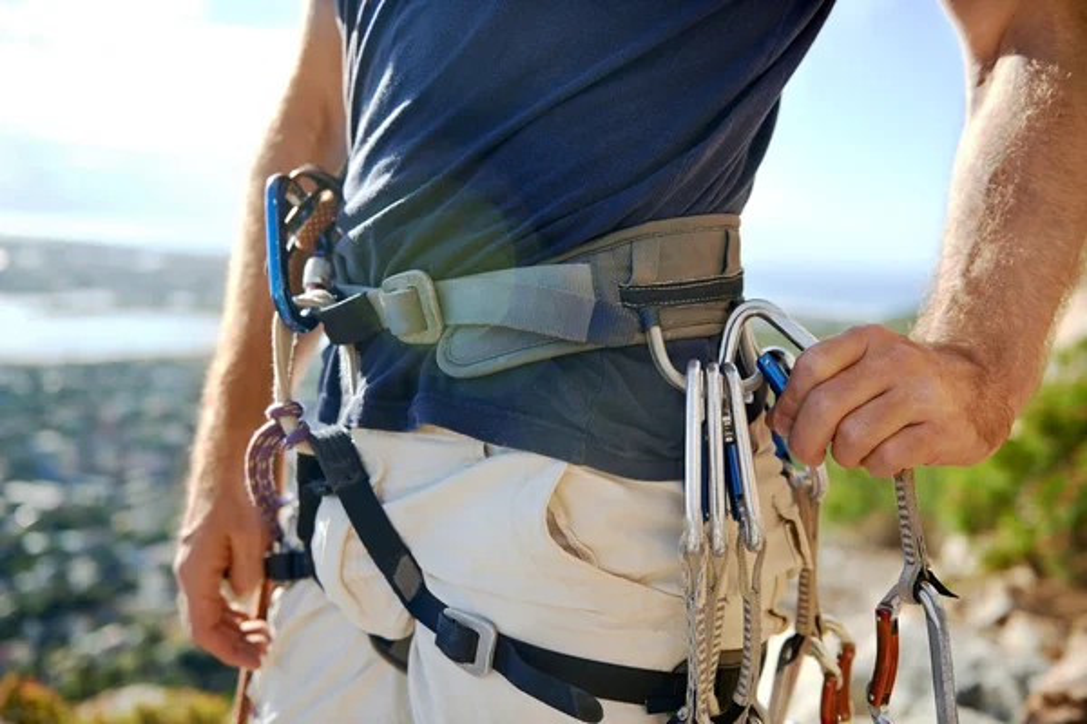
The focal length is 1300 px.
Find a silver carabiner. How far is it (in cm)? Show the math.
Position in the image: (716, 460)
Opposite edges: (714, 362), (720, 556)
Span in the image = sqrt((720 - 714)^2 + (556 - 362)^2) = 194 px
Actual span ≈ 10.0 cm
Distance from the camera = focal length * actual span / span in the image = 1300 * 10.0 / 194 = 67.0 cm
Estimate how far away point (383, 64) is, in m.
0.788
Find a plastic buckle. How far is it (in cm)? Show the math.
Position in the image: (424, 304)
Opposite edges: (406, 272), (433, 342)
Span in the image = sqrt((433 - 406)^2 + (342 - 272)^2) = 75 px
Actual span ≈ 4.2 cm
Distance from the camera = focal length * actual span / span in the image = 1300 * 4.2 / 75 = 72.8 cm
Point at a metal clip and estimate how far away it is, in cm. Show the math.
Position in the image: (694, 458)
Opposite edges: (692, 552), (694, 361)
Span in the image = sqrt((694 - 692)^2 + (552 - 361)^2) = 191 px
Actual span ≈ 9.9 cm
Distance from the camera = focal length * actual span / span in the image = 1300 * 9.9 / 191 = 67.4 cm
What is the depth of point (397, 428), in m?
0.736
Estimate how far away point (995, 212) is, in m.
0.712
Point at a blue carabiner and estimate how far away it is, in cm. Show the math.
Position in the image: (281, 257)
Opposite edges: (270, 176), (296, 332)
Span in the image = sqrt((296 - 270)^2 + (332 - 176)^2) = 158 px
Actual span ≈ 10.1 cm
Distance from the camera = focal length * actual span / span in the image = 1300 * 10.1 / 158 = 83.1 cm
